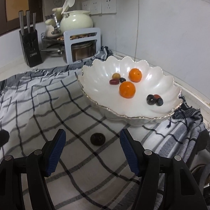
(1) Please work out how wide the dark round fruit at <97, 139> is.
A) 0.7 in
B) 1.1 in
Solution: B
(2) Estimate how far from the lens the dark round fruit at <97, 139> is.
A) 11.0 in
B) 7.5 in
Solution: B
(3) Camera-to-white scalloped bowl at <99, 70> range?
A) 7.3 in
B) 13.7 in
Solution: B
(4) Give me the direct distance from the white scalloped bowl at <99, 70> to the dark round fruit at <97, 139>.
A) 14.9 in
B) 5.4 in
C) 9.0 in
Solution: C
